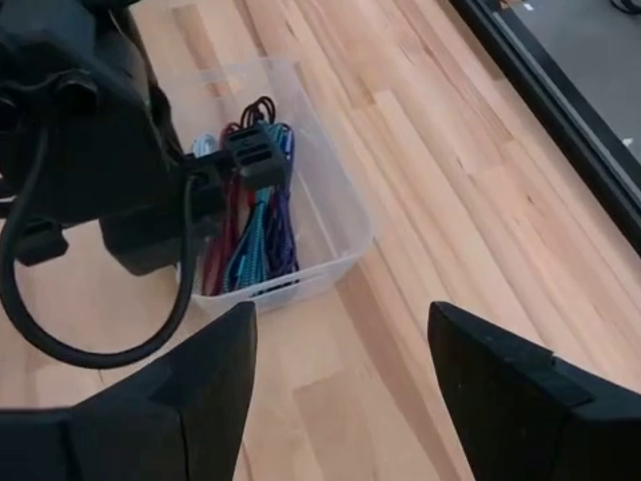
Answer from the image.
<question>What's the distance from my viewpoint to point column 30, row 78?</question>
<answer>15.4 centimetres.</answer>
<question>How far into the scene is point column 176, row 369, counting from the camera?</question>
<answer>6.8 centimetres.</answer>
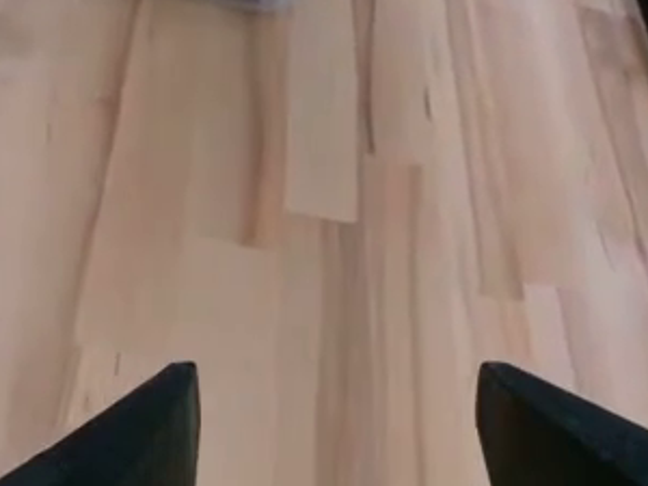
<question>What's the distance from my viewpoint to point column 290, row 478?</question>
<answer>30.0 centimetres.</answer>
<question>How far into the scene is point column 126, row 243, counting from the camera?</question>
<answer>33.3 centimetres.</answer>
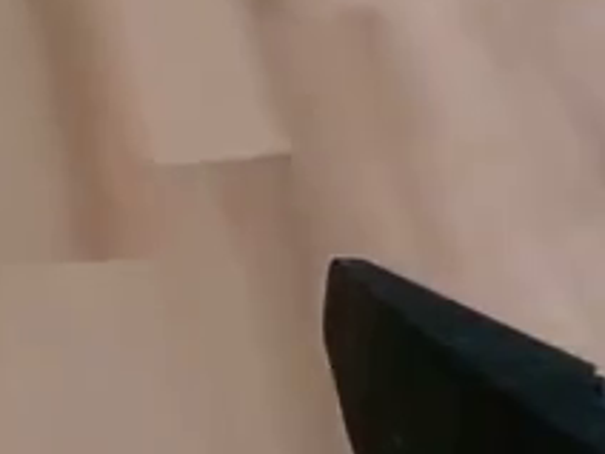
<question>What's the distance from my viewpoint to point column 446, row 332?</question>
<answer>9.2 centimetres.</answer>
<question>How far into the scene is point column 398, row 401, counting from the camera?</question>
<answer>9.6 centimetres.</answer>
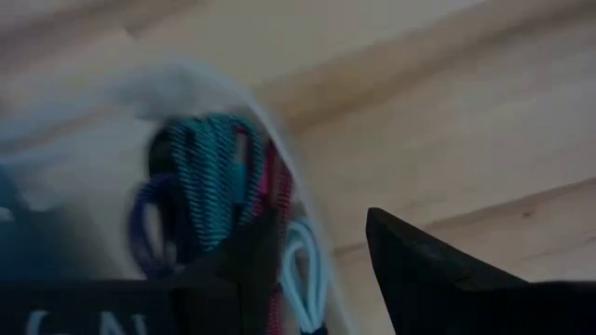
<question>What's the distance from my viewpoint to the tub wall at pixel column 279, row 140?</question>
<answer>15.1 centimetres.</answer>
<question>How far into the scene is point column 53, row 234, counting from the camera?</question>
<answer>17.2 centimetres.</answer>
